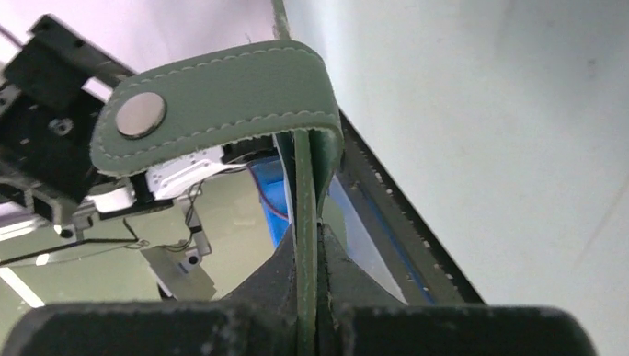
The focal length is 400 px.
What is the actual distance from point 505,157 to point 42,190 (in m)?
0.279

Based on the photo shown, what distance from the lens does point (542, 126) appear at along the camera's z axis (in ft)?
0.597

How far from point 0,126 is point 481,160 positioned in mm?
347

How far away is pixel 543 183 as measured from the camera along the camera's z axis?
190 millimetres

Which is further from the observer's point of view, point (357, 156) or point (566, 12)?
point (357, 156)

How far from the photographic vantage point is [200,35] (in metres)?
0.778

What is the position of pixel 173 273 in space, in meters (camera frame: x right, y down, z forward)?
(-0.337, 0.228, 0.937)

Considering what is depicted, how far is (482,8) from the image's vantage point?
0.199m

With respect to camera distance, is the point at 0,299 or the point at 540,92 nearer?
the point at 540,92

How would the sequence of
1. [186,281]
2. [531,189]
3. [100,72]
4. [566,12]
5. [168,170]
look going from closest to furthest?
[566,12]
[531,189]
[100,72]
[168,170]
[186,281]

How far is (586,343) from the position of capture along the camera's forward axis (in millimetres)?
33

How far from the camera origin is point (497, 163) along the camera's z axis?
8.68 inches

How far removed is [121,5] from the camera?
0.701 metres

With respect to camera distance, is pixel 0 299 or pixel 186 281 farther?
pixel 0 299

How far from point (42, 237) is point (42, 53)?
80.4 cm

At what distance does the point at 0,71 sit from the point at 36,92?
4.4 cm

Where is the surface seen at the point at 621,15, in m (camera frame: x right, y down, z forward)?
(0.104, -0.055, 0.133)

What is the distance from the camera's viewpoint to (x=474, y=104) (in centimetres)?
22.7

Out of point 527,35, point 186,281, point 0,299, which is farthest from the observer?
point 0,299

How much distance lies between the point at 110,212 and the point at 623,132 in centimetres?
67.5

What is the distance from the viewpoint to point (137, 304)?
0.114ft

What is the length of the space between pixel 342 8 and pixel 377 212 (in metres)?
0.222

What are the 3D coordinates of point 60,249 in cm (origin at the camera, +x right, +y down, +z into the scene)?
(-57.8, 16.3, 88.7)
